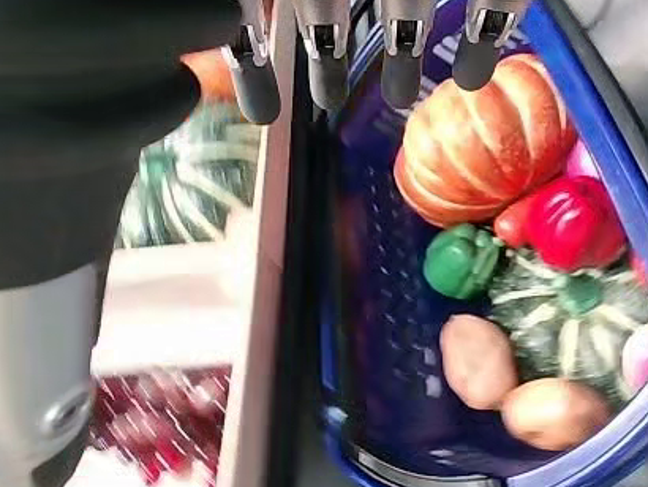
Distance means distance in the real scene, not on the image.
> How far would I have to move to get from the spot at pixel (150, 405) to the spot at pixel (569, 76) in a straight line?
I'd say 46.7 cm.
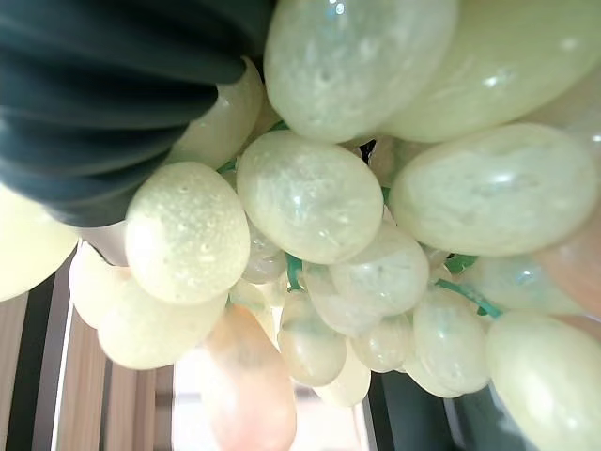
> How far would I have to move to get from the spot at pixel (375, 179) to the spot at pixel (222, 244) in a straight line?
I'd say 3.4 cm.
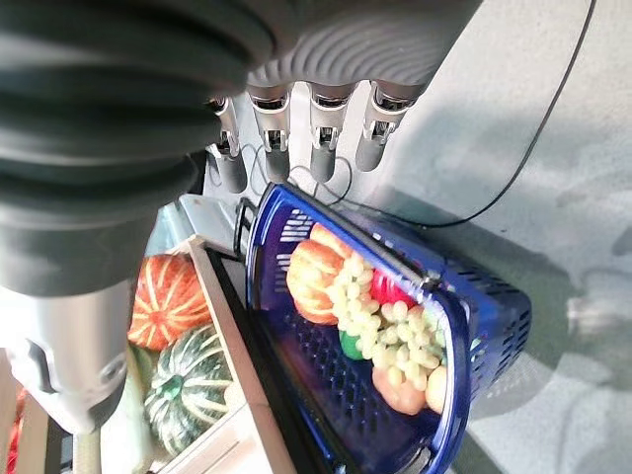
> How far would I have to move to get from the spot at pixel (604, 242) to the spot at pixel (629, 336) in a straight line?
I'd say 14.3 cm.
